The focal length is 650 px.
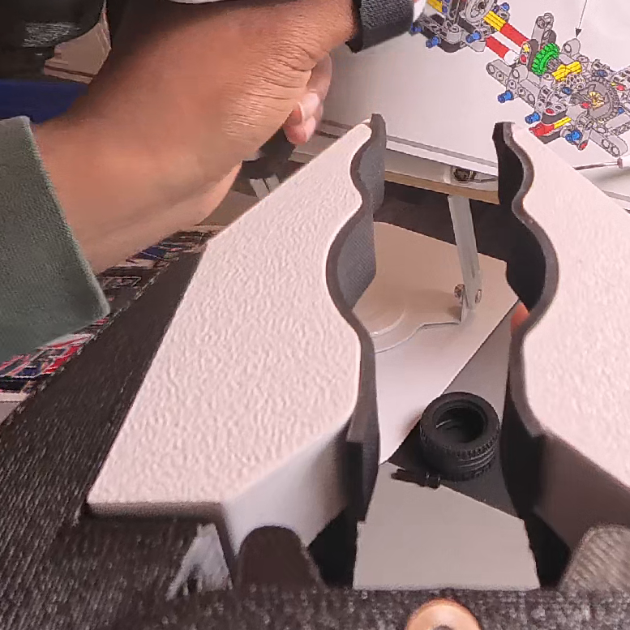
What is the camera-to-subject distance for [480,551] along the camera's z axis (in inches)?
12.95

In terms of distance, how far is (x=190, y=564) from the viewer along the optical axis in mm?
67

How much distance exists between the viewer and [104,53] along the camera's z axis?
0.389 meters

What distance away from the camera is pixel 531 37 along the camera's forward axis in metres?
0.256

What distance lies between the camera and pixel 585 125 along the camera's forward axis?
260 millimetres

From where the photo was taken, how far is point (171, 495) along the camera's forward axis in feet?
0.237

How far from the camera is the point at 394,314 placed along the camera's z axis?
45.6 centimetres
